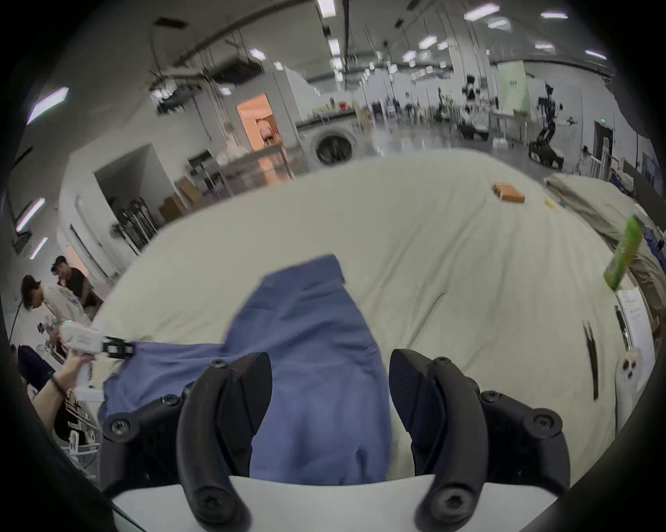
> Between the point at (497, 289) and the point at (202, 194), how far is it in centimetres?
650
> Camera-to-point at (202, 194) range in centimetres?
476
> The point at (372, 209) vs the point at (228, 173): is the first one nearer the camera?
Yep
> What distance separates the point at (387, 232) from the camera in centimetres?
37
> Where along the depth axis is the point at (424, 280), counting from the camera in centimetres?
27
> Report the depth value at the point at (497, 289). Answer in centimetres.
22
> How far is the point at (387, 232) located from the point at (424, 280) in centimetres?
14
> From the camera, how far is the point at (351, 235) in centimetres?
40
